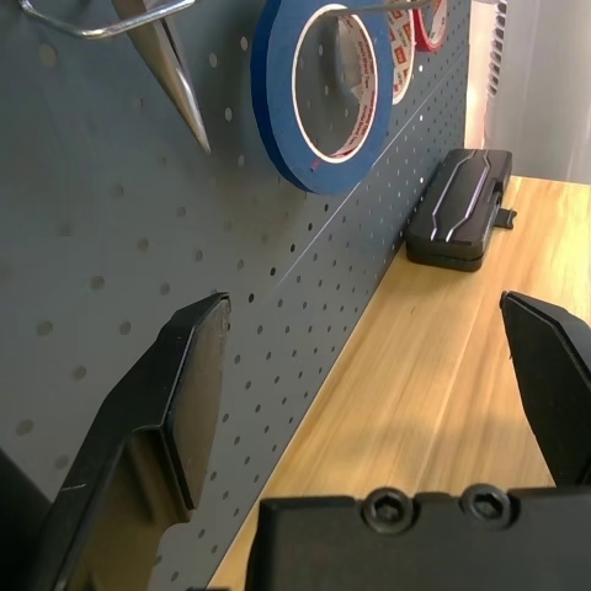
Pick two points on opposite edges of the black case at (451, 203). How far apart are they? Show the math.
True span ≈ 9.4 cm
Edge pixels: (424, 194), (495, 218)
Span in the image = sqrt((495 - 424)^2 + (218 - 194)^2) = 75 px
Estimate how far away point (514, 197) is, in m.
0.668
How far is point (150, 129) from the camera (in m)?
0.197
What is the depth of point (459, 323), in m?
0.475
